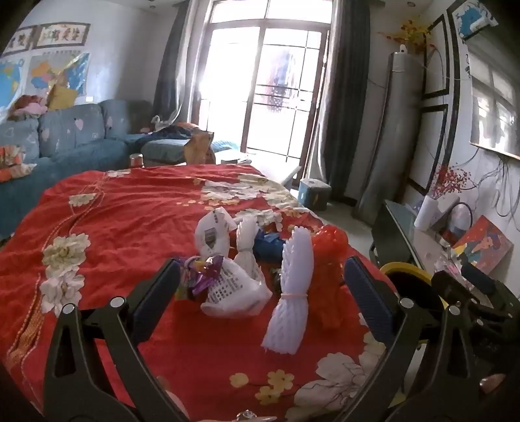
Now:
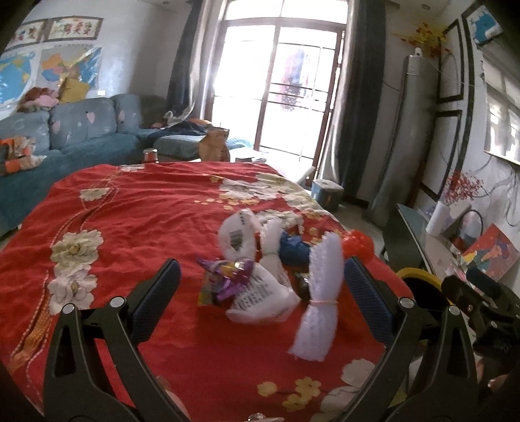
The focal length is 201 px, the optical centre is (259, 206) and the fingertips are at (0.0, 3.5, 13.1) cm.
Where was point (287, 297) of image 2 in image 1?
[257, 290]
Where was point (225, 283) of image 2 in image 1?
[198, 278]
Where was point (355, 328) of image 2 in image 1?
[330, 322]
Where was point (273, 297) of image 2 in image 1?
[242, 290]
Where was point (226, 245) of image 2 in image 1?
[201, 242]
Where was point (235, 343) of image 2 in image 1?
[209, 336]
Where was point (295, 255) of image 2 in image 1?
[271, 252]
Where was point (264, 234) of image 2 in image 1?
[239, 232]
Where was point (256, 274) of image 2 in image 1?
[227, 269]
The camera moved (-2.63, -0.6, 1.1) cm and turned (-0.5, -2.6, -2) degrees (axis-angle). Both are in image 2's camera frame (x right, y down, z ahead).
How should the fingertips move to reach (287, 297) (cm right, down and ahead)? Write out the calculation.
Match in image 1: (257, 290)
Lens distortion: too large to triangulate
Depth ~ 19.9 cm
Right of the camera ~ 3.0 cm
Down from the camera ~ 9.8 cm
From the fingertips = (right, down, depth) - fingertips = (3.0, 9.8, 19.9) - (0.0, 3.5, 13.1) = (3.0, 6.3, 6.8) cm
Between the fingers? no
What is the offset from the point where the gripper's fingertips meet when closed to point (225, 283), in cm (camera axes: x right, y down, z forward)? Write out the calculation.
Match in image 1: (198, 278)
Lens distortion: too large to triangulate
Depth ~ 21.2 cm
Right of the camera ~ -3.9 cm
Down from the camera ~ 8.7 cm
From the fingertips = (right, down, depth) - fingertips = (-3.9, 8.7, 21.2) - (0.0, 3.5, 13.1) = (-3.9, 5.2, 8.1) cm
Between the fingers? no
